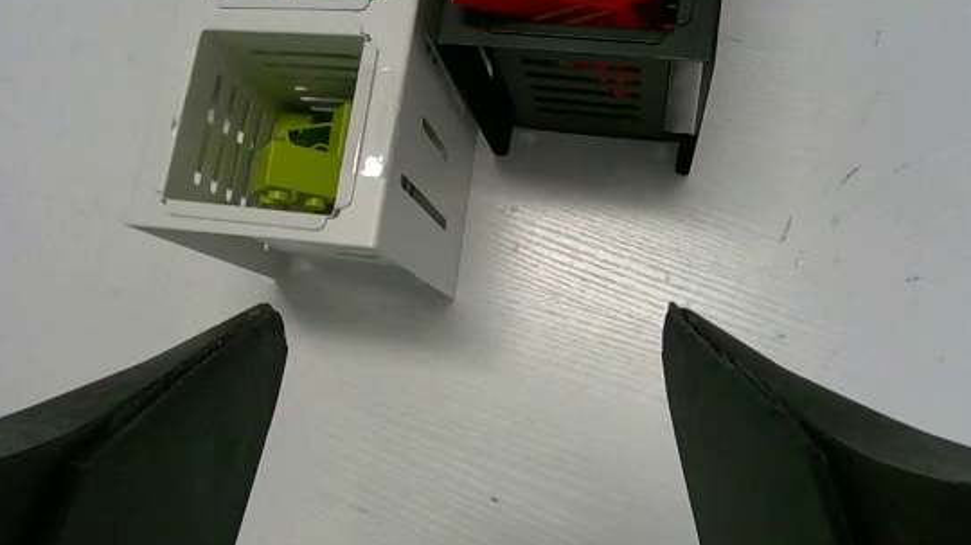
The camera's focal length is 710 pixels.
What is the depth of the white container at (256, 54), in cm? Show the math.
Actual size ≈ 11.2 cm
Edges: (178, 26), (439, 65)
Size in the image = √((439 - 178)² + (65 - 26)²) = 264 px
Distance = focal length · actual size / size in the image = 710 · 11.2 / 264 = 30.1 cm
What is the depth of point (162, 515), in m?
0.10
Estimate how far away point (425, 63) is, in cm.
29.7
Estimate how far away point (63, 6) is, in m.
0.48
